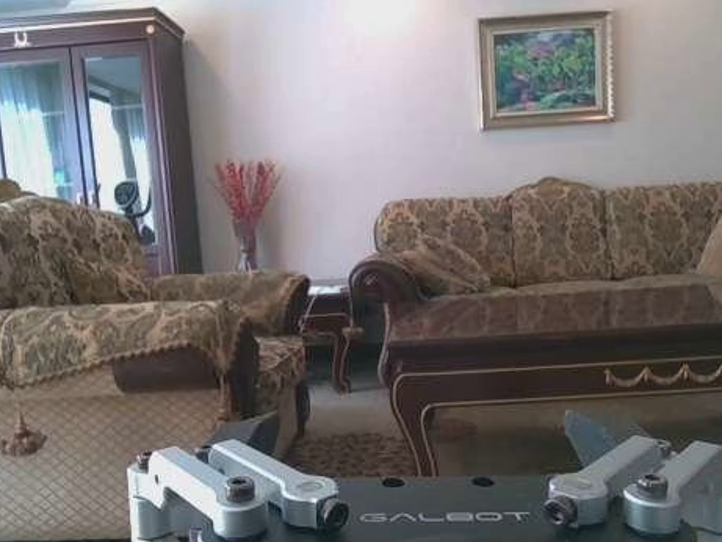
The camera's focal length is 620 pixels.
**What margin of depth does the point at 417,97 have over the point at 135,398 in cm? Digits only.**
216

**closest to cam between the point at 55,201 and the point at 497,113?**
point at 55,201

**distance from camera to the point at 318,354 in cm? Digits only.**
373

**What's the straight distance from the point at 163,177 over to the point at 25,82 in cm? Digits only.**
96

